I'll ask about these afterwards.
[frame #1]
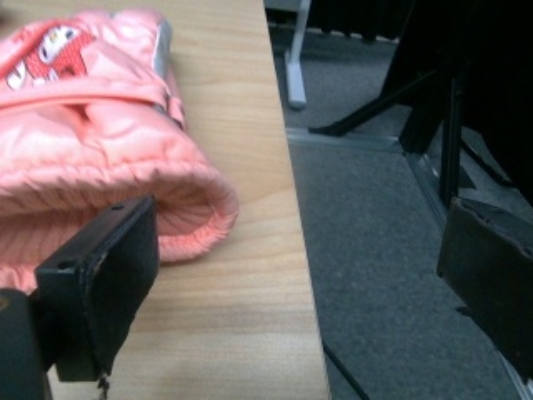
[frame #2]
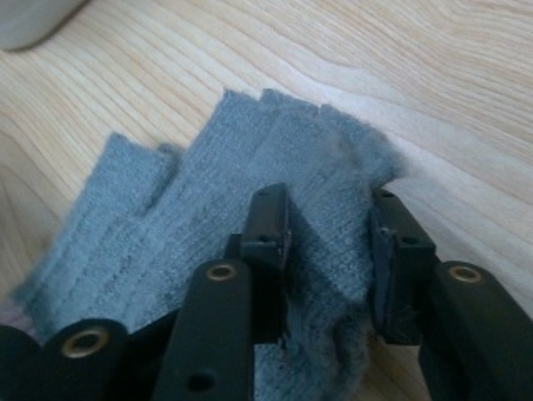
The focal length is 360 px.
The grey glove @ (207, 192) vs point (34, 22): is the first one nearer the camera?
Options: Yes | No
Yes
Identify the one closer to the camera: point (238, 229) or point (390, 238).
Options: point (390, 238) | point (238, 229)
point (390, 238)
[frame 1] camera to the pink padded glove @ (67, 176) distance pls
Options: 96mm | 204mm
96mm
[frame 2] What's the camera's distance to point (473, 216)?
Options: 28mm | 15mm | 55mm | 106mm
106mm
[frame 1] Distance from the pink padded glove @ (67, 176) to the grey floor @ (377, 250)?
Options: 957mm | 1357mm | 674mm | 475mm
957mm
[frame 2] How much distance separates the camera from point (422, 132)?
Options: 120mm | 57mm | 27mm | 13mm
120mm
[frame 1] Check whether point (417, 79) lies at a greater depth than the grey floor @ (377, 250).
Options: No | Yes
Yes
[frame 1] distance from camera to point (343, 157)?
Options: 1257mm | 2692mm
1257mm
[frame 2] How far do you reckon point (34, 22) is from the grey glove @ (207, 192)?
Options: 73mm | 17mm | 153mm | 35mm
153mm
